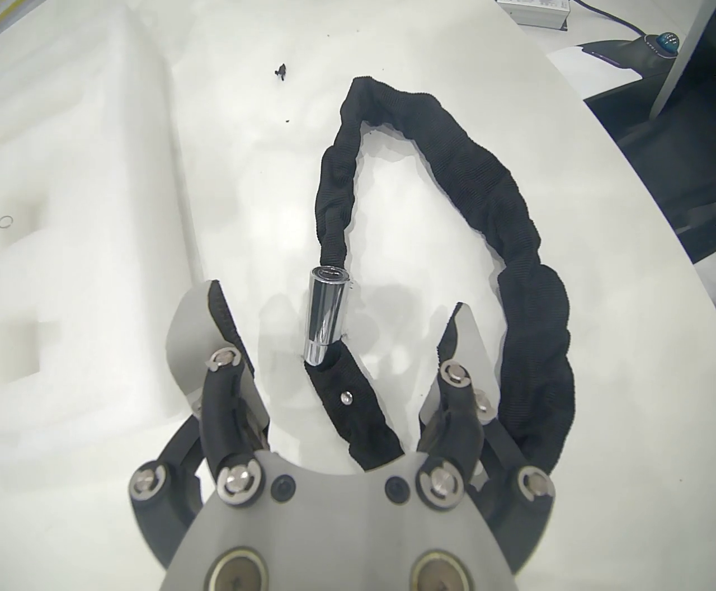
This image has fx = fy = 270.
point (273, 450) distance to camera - 14.9 cm
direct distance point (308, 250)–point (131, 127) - 13.4 cm
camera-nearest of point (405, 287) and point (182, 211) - point (405, 287)
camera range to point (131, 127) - 15.6 cm
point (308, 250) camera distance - 16.9 cm
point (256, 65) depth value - 20.3 cm
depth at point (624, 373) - 13.7 cm
